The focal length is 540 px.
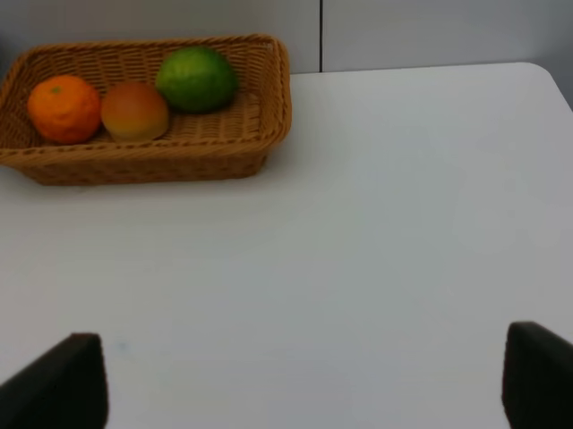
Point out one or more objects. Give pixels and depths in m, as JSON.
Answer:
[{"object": "light basket", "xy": [278, 89], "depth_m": 0.536}]

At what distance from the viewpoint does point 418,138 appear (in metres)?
0.57

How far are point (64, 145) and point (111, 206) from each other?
93mm

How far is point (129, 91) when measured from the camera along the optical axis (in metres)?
0.54

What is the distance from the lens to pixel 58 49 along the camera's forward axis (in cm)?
61.0

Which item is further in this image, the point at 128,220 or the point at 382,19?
the point at 382,19

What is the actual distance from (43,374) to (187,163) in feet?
1.38

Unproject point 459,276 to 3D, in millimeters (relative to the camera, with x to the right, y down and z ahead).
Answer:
(144, 48, 447)

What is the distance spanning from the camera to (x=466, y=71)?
64.4 centimetres

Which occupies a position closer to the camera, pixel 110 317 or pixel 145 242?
pixel 110 317

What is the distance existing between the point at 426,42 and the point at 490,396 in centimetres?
41.1

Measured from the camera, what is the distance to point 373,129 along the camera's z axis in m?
0.58

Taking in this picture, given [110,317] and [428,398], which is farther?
[110,317]

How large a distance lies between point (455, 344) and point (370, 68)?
37.0cm

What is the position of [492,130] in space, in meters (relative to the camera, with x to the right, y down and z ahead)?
(0.217, -0.093, 0.569)

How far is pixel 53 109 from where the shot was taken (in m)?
0.53

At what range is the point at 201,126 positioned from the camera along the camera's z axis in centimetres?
58.5

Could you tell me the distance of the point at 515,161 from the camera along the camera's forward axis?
534 mm
